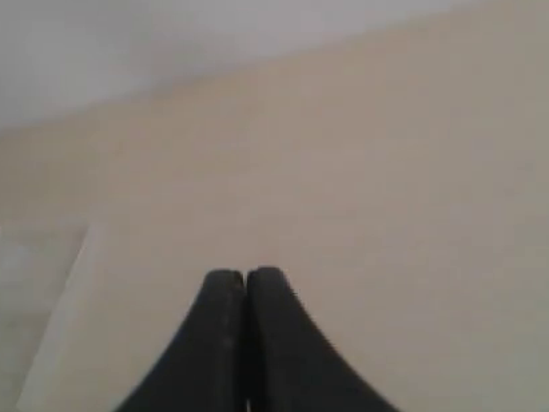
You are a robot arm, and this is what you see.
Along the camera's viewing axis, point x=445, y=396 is 40.4 cm out.
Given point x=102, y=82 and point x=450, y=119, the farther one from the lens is point x=102, y=82.
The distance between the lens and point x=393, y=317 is 44.3 cm.
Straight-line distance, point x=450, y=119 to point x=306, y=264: 16.8 cm.
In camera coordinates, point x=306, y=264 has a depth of 48.9 cm.
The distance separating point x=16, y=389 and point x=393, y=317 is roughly 27.9 cm.
